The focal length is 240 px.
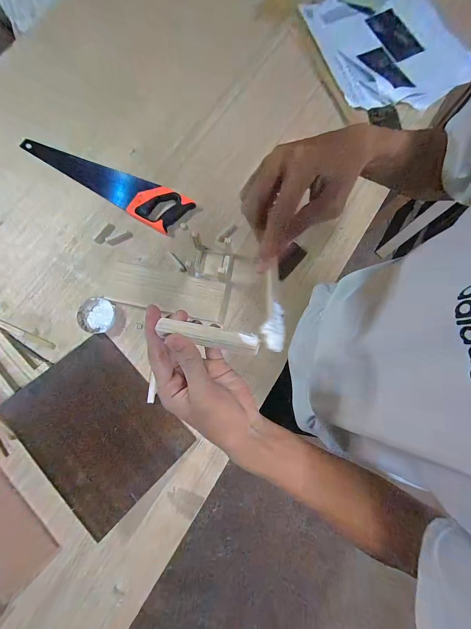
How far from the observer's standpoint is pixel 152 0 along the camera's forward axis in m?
0.97

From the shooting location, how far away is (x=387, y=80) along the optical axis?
2.256ft

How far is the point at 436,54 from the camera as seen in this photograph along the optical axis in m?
0.71

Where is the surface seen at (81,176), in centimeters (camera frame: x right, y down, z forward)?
(-42.0, -37.7, 65.4)

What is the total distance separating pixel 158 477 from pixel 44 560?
1.107ft

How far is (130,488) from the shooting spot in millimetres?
496

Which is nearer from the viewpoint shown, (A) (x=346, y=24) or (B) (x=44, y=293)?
(B) (x=44, y=293)

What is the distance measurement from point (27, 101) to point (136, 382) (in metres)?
0.79

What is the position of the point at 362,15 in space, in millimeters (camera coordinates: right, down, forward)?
(403, -947, 758)

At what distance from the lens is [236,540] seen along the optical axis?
1.529 ft

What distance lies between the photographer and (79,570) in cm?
47.3

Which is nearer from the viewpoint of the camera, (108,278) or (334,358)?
(334,358)

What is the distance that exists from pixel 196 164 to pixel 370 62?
607 millimetres

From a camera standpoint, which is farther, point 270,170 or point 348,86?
point 348,86

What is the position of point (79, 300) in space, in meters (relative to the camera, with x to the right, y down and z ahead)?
(-0.390, -0.036, 0.594)

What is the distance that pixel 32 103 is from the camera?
634mm

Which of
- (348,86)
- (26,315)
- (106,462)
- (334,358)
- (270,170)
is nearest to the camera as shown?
(270,170)

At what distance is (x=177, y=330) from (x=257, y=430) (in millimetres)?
134

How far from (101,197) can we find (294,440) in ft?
2.39

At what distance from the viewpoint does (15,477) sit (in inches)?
20.09

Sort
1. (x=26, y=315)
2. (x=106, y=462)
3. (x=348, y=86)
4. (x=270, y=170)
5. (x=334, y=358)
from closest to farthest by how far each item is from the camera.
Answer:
(x=270, y=170)
(x=334, y=358)
(x=106, y=462)
(x=26, y=315)
(x=348, y=86)

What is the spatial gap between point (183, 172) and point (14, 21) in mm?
1545

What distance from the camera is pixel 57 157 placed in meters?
0.67
